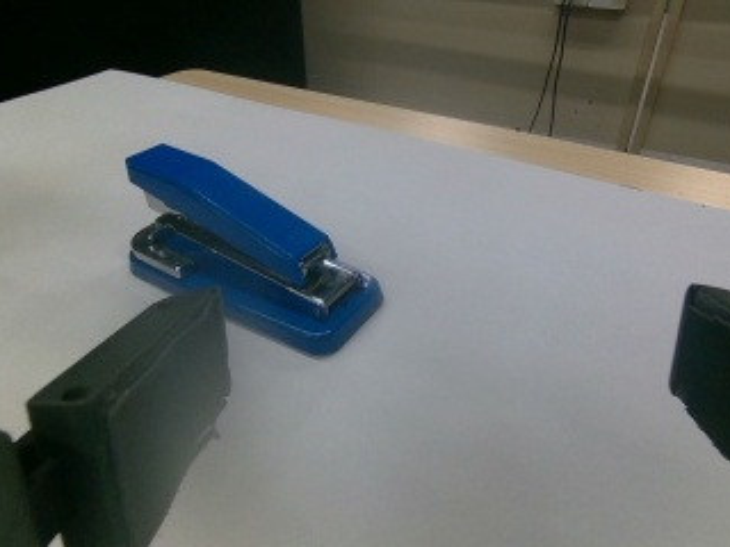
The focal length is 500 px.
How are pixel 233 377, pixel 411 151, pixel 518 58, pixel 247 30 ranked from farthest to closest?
pixel 518 58 > pixel 247 30 > pixel 411 151 > pixel 233 377

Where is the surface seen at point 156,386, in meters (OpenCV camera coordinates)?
(-0.028, 0.016, 0.070)

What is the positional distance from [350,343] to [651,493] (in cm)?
12.5

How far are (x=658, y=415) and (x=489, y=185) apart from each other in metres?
0.181

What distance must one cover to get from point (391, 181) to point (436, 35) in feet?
4.074

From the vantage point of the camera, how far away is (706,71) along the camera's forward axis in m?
1.132

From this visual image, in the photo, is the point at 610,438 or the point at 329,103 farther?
the point at 329,103

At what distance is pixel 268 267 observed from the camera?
22.4 cm

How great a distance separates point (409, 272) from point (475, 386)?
78 mm

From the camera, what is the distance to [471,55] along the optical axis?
53.99 inches

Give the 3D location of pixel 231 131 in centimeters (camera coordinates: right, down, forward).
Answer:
(-10.7, -11.6, 41.0)

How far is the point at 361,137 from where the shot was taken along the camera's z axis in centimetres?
38.7

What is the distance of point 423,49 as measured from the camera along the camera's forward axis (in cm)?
143.2

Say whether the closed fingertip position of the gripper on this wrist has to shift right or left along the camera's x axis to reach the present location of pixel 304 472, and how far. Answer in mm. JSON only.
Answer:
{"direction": "left", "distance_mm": 38}

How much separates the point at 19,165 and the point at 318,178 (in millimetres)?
226

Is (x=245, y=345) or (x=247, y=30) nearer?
(x=245, y=345)

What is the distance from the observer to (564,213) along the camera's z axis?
0.286 meters

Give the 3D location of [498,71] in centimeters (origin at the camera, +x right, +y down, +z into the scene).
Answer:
(37.5, -56.6, 135.7)

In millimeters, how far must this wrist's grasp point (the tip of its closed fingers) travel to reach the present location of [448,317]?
115

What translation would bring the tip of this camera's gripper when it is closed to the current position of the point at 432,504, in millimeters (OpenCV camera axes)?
(4, 68, 46)

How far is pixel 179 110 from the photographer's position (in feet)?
1.487

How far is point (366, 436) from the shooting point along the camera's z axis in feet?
0.588

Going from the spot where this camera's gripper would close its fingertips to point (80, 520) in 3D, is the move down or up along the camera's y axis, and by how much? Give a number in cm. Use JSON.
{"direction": "down", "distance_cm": 2.4}

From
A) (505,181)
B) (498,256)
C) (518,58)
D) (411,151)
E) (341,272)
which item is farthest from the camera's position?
(518,58)

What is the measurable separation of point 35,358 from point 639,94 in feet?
4.636

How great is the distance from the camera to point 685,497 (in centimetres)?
15.0

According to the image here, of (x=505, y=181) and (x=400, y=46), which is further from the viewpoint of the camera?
(x=400, y=46)
